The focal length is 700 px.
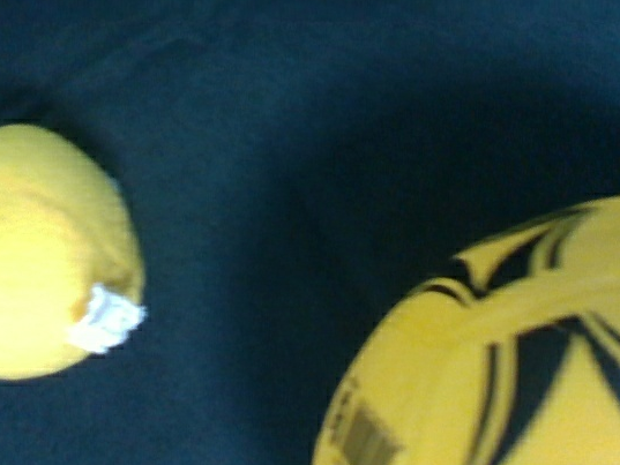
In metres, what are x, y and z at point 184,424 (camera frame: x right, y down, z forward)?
(-0.041, 0.063, 0.231)

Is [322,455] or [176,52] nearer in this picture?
[322,455]

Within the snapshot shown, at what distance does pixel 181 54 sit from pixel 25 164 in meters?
0.072

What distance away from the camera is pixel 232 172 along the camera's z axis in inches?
9.04

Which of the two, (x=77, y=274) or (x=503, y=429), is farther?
(x=77, y=274)

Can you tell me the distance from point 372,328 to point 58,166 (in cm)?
10.9

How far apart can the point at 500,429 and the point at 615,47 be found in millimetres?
157

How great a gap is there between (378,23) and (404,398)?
0.135 metres

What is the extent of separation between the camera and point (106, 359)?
23.1cm

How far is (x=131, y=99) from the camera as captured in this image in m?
0.230

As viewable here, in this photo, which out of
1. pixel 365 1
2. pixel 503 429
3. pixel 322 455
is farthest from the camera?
pixel 365 1

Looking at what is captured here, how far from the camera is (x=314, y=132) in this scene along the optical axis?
0.229 m

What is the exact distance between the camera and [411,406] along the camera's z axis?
5.33 inches

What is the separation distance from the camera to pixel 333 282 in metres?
0.229

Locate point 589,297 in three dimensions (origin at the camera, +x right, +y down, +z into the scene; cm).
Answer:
(4.9, 1.1, 12.7)

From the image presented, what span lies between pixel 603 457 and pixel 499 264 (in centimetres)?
4.9

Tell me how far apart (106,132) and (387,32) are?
3.84 inches

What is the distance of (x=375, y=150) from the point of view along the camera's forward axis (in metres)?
0.229

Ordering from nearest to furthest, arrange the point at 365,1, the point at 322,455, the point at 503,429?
the point at 503,429 < the point at 322,455 < the point at 365,1

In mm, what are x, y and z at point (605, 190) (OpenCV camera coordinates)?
(94, -13, 228)

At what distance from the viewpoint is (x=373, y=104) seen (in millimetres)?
229

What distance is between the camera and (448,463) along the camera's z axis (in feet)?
0.400
